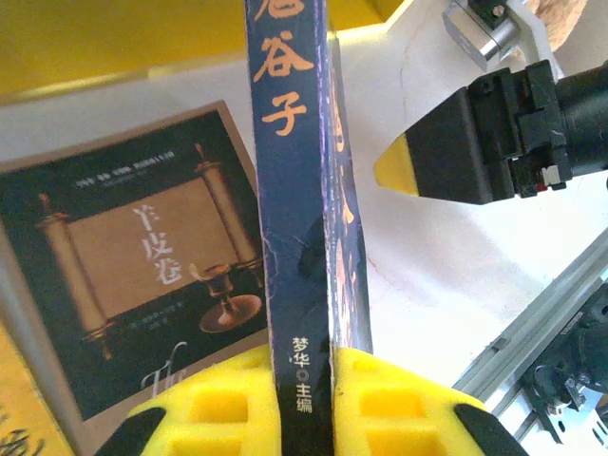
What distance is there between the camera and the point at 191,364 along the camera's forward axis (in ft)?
0.708

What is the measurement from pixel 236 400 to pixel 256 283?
0.171m

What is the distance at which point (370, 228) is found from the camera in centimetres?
30.7

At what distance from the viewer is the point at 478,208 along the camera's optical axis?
36.8 cm

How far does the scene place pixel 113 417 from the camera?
0.640 feet

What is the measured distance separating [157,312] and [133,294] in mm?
17

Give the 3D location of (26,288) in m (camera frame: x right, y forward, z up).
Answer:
(-0.145, 0.193, -0.032)

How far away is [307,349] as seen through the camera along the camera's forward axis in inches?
2.82

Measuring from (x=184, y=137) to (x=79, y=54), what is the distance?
83 mm

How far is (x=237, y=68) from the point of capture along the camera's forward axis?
29.1cm

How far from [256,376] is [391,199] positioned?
10.65 inches

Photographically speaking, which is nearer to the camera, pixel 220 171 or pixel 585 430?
pixel 220 171

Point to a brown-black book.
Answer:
[134,257]

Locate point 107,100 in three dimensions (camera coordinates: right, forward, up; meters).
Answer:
(-0.130, 0.244, 0.084)

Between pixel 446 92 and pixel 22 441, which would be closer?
pixel 22 441

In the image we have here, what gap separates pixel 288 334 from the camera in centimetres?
7.2

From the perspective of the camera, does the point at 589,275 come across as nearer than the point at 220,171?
No

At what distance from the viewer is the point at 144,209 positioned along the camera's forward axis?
0.740ft
